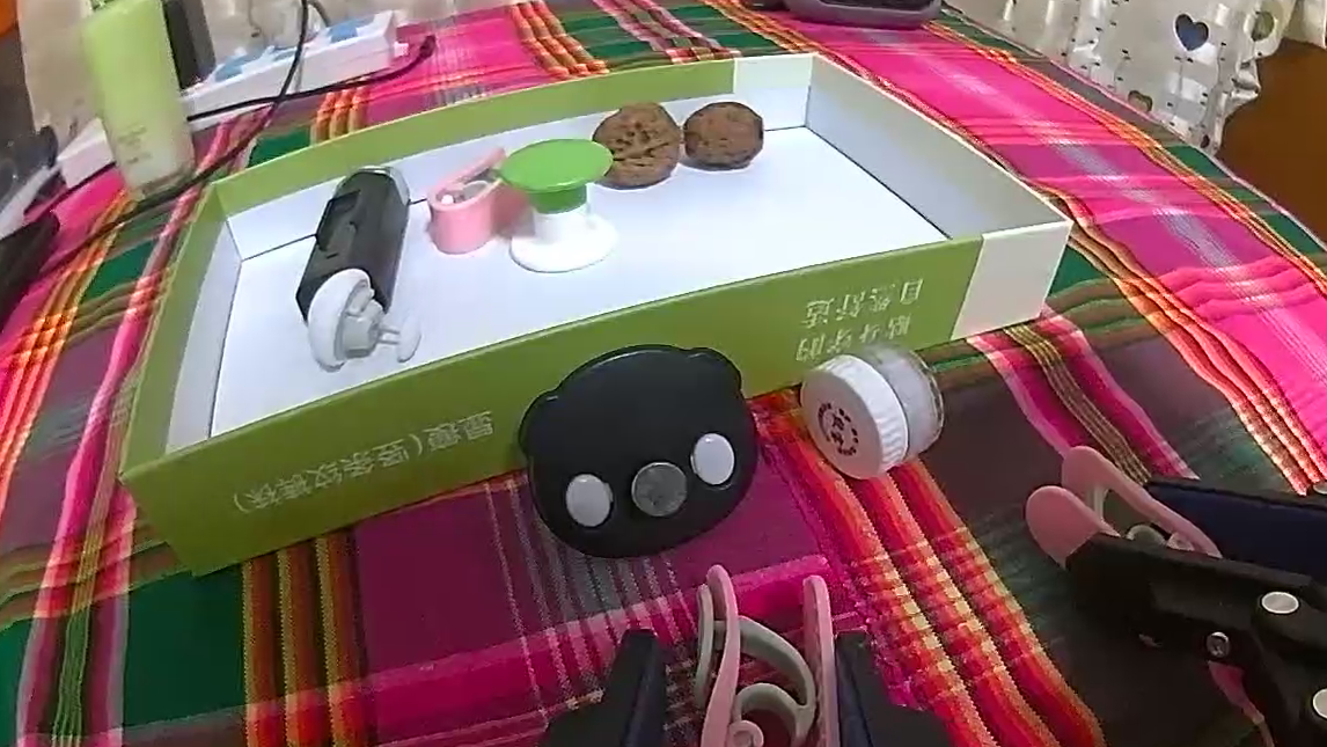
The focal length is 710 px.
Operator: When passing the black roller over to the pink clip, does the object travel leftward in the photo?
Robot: no
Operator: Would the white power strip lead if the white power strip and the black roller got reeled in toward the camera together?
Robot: no
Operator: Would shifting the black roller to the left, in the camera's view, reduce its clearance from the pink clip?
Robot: no
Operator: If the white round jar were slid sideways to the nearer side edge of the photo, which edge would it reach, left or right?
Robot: right
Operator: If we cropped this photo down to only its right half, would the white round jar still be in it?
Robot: yes
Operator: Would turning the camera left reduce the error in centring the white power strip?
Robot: yes
